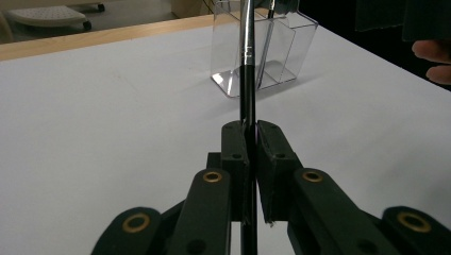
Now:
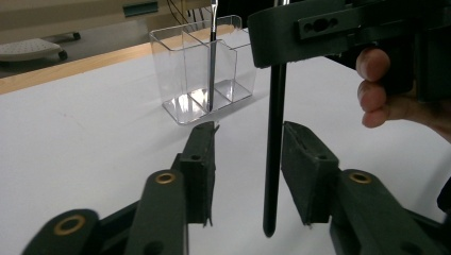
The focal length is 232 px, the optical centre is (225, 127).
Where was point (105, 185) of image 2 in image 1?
[164, 144]
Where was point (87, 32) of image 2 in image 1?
[111, 5]
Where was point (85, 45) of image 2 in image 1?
[109, 17]
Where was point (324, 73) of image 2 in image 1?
[366, 66]
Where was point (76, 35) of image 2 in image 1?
[100, 7]
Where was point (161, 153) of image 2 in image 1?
[213, 122]
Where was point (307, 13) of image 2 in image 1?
moved
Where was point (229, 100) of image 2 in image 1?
[275, 80]
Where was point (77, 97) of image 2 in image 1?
[128, 61]
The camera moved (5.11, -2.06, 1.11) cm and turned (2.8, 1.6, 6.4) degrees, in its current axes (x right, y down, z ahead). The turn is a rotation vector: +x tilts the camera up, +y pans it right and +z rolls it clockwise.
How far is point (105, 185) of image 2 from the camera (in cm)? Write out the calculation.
Same point in image 1: (164, 144)
Lens distortion: small
With the camera's turn undone = (164, 144) rotated by (-2.8, -1.6, -6.4) degrees = (160, 163)
Parallax in x = 160 − 105 = 55 px
Pixels from centre = 160 − 225 = -65 px
Depth = (focal length × move right − pixels from centre × move ahead) ÷ parallax = (232 × 5.11 − (-65) × 1.11) ÷ 55 = (1185.52 − (-72.15)) ÷ 55 = 1257.67 ÷ 55 = 22.9 cm
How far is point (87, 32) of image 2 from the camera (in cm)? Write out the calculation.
Same point in image 1: (111, 5)
Lens distortion: small
With the camera's turn undone = (111, 5) rotated by (-2.8, -1.6, -6.4) degrees = (93, 31)
Parallax in x = 93 − 87 = 6 px, too small to triangulate
Estimated depth ≈ 191.6 cm
